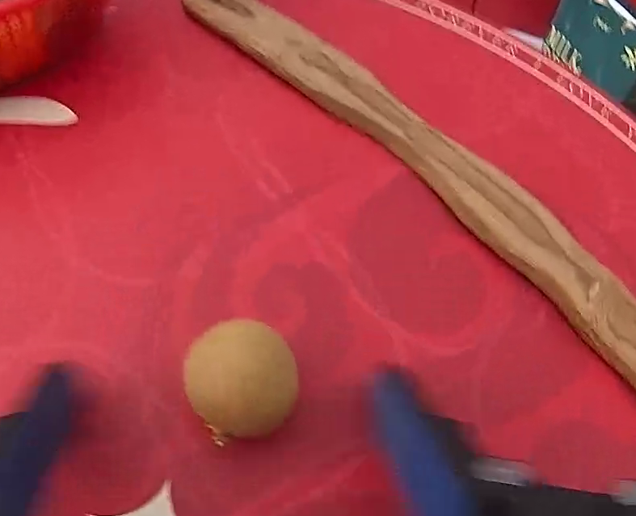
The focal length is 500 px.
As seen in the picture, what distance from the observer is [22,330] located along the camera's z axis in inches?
4.69

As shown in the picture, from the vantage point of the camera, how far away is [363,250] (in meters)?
0.154

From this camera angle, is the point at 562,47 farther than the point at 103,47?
Yes

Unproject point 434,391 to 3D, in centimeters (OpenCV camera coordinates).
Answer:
(3.3, 3.6, 13.2)

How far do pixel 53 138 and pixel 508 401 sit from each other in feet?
0.578

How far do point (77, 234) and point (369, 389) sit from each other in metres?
0.097

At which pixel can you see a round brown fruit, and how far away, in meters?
(242, 389), 0.102 meters

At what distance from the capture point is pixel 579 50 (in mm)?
955

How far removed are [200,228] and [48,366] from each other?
0.061m

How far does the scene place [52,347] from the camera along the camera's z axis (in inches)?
4.67

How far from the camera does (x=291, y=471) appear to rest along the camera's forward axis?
11.3 cm

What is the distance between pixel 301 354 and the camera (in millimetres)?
132

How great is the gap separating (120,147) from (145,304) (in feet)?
0.212

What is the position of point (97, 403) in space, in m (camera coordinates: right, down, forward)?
(-0.054, 0.038, 0.113)

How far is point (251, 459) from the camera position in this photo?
113mm

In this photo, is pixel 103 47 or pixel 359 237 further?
pixel 103 47

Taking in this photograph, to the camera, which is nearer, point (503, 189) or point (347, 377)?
point (347, 377)

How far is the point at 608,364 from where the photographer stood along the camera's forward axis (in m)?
0.145
